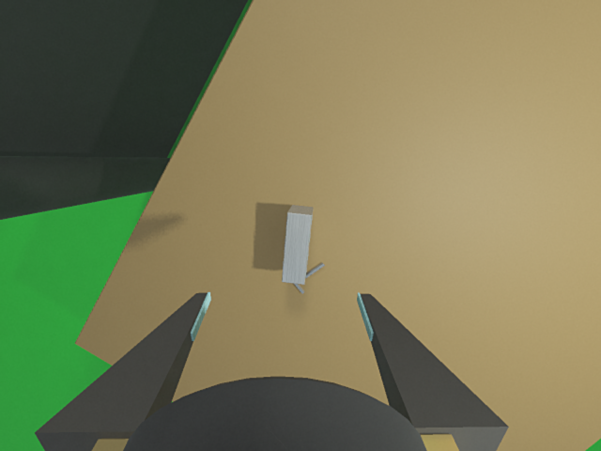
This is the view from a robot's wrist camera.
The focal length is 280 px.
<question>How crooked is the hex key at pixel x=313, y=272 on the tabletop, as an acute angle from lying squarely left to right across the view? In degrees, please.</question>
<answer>38</answer>
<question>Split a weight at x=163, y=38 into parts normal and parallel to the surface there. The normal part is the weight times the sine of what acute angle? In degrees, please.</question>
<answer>0</answer>
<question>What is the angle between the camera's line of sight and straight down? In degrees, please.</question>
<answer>14</answer>
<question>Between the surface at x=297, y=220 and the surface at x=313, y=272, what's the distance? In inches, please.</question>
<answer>3</answer>
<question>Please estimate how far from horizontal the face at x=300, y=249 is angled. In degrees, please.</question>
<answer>0</answer>
